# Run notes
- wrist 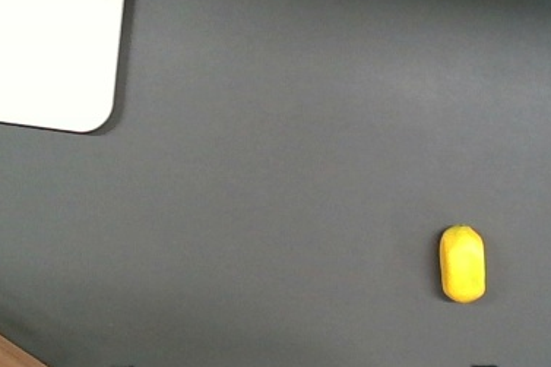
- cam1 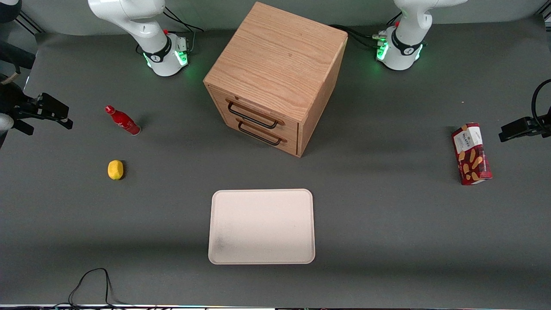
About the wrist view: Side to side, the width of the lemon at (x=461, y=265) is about 48 mm.
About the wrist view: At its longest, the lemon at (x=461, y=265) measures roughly 84 mm.
